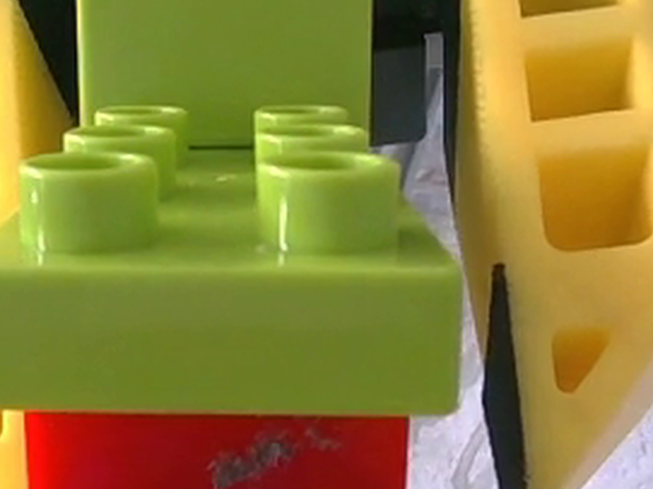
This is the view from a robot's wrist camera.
pixel (x=85, y=49) z-depth (millimetres)	96
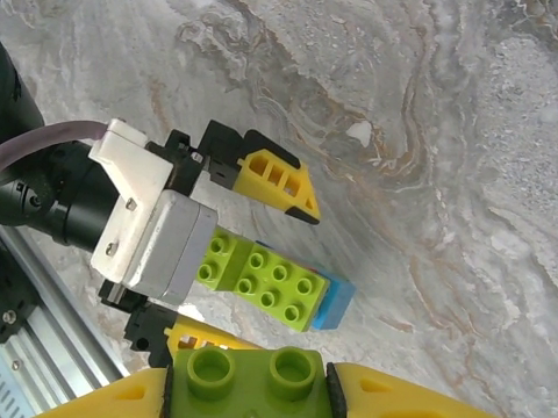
pixel (x=133, y=267) z-depth (millimetres)	172
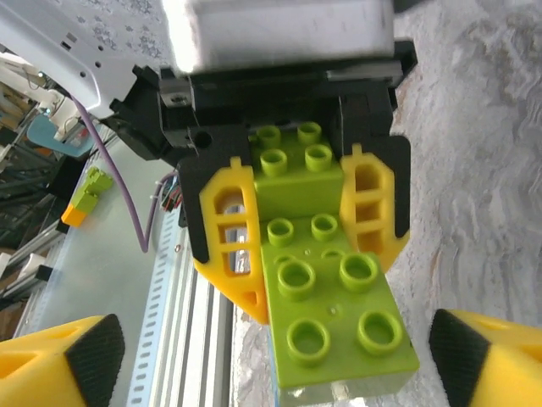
pixel (x=439, y=136) z-depth (millimetres)	259
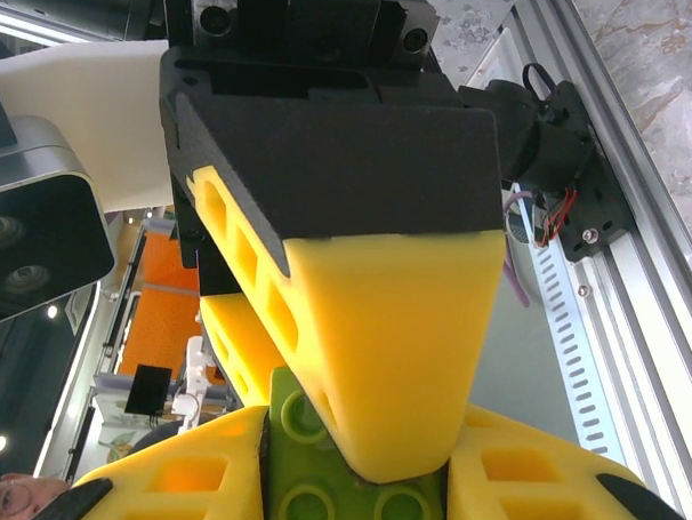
pixel (x=573, y=104) z-depth (millimetres)	451
